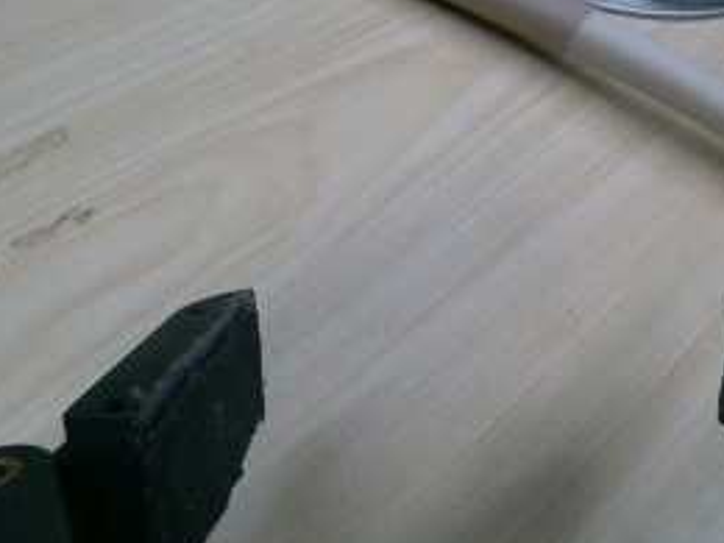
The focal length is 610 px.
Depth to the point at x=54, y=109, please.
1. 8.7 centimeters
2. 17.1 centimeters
2
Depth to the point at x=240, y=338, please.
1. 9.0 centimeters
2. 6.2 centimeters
1
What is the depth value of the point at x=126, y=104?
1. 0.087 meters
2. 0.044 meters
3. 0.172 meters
3
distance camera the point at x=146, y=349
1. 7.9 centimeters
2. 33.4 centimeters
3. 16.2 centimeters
1
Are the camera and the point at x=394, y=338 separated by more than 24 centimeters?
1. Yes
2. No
2
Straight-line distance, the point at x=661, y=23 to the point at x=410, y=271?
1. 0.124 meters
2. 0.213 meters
1
